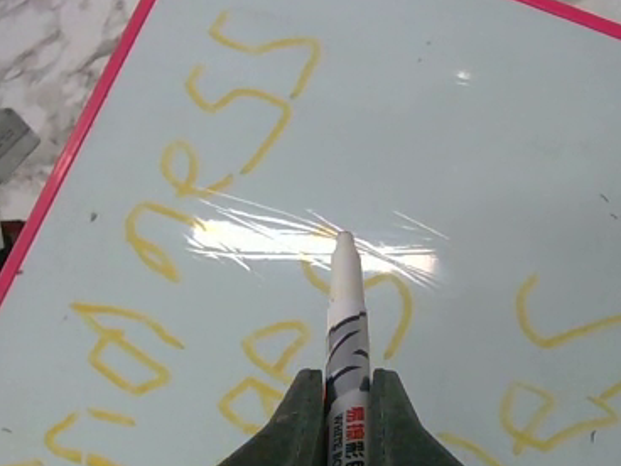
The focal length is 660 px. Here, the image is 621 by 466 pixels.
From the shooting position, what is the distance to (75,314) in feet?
0.913

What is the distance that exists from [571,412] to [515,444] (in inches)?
0.98

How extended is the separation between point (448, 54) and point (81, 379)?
0.656 ft

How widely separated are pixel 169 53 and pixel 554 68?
163 millimetres

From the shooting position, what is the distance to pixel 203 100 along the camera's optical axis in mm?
292

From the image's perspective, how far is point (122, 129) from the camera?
0.295 meters

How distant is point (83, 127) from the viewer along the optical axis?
0.297m

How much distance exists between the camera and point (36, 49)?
708 millimetres

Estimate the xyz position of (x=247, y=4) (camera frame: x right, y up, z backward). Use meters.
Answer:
(-0.026, 0.098, -0.300)

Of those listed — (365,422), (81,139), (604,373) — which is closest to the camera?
(365,422)

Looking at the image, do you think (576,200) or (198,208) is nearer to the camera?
(576,200)

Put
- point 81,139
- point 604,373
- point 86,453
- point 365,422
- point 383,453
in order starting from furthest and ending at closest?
point 81,139 > point 86,453 > point 604,373 > point 365,422 > point 383,453

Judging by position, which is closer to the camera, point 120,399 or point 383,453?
point 383,453

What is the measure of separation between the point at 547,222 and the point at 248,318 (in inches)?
4.94

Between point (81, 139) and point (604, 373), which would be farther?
point (81, 139)

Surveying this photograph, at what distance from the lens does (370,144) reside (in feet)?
0.908

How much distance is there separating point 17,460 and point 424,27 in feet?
0.794

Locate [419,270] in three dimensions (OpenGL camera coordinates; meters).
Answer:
(0.044, -0.015, -0.261)

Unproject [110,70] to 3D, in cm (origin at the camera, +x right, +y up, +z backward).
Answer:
(-8.5, 6.9, -30.2)

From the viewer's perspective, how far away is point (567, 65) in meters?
0.272

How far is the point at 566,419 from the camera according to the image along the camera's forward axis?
0.786 feet

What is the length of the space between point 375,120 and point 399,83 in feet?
0.062

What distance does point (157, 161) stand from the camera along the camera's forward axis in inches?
11.37
